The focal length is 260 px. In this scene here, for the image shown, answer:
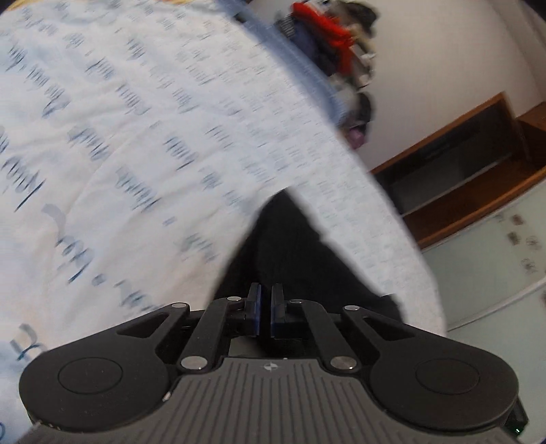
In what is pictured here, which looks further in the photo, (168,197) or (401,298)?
(401,298)

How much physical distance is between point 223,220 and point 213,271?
0.054 metres

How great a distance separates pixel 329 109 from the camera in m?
1.027

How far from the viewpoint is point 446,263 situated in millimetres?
1373

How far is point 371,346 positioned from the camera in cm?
6.7

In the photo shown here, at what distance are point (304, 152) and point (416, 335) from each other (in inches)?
16.82

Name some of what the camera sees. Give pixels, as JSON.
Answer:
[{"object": "dark pants", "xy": [290, 246]}]

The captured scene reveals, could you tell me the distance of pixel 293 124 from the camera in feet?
1.585

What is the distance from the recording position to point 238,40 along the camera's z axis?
51.7 centimetres

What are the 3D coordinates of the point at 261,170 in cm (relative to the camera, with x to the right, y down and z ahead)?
(-1.0, -7.5, 32.3)

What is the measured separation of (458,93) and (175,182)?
285.5cm

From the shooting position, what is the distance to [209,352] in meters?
0.064

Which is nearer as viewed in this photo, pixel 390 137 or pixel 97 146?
pixel 97 146

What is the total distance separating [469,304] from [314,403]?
1.455 metres

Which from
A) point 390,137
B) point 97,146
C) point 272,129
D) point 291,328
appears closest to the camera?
point 291,328

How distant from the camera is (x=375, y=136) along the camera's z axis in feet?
7.793

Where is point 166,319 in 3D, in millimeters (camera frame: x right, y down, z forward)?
(-37, 33, 83)

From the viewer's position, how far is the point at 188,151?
243 millimetres
